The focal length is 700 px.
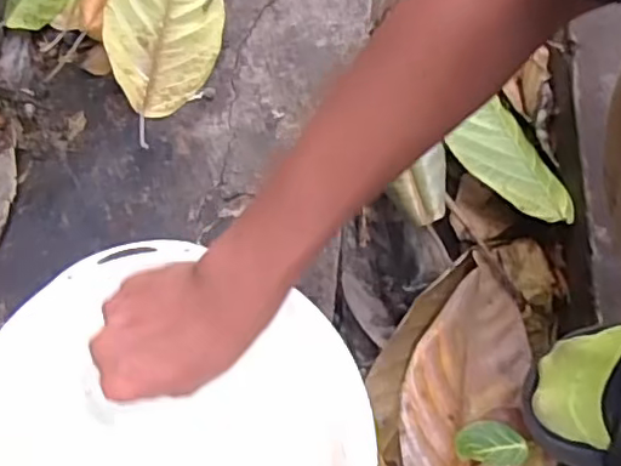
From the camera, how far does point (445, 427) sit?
583 mm

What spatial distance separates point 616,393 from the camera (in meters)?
0.526

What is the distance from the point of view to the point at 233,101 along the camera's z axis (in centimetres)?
64.8

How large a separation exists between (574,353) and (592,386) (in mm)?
26

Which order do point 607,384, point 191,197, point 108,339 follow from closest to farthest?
point 108,339, point 607,384, point 191,197

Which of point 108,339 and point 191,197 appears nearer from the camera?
point 108,339

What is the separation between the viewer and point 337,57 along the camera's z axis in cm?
68.9

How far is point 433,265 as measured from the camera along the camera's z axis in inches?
24.83

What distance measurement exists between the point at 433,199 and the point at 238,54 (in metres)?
0.236

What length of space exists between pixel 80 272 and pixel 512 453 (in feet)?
1.183

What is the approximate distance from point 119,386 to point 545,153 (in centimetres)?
47.3

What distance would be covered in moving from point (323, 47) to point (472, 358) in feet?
1.063

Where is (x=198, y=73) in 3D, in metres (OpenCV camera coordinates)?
(-0.108, -0.153, 0.652)

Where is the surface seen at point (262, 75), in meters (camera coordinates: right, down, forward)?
(-0.047, -0.153, 0.667)

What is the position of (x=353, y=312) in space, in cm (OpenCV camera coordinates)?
(3.6, 6.8, 62.2)

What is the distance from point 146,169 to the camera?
0.602 meters

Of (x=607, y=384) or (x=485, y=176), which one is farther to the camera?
(x=485, y=176)

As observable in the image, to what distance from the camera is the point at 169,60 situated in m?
0.646

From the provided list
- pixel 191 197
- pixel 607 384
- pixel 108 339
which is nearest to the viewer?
pixel 108 339

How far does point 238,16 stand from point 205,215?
22.8cm

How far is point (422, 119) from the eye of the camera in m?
0.365

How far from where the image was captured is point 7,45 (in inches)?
24.79
